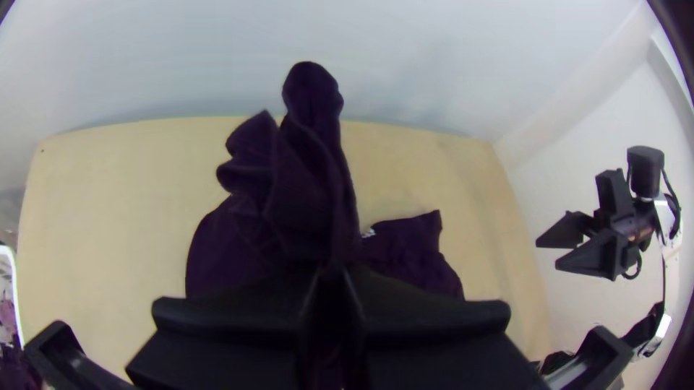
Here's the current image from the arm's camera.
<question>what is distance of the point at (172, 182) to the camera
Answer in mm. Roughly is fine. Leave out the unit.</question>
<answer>298</answer>
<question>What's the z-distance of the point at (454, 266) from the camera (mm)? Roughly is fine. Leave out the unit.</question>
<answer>416</answer>
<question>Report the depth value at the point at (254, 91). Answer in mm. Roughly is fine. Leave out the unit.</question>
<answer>386</answer>
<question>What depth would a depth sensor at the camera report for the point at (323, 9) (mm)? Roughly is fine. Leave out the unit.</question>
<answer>277</answer>
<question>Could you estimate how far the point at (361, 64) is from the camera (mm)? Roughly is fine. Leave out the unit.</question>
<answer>398</answer>
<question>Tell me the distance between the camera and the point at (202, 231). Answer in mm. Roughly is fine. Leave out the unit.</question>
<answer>281</answer>
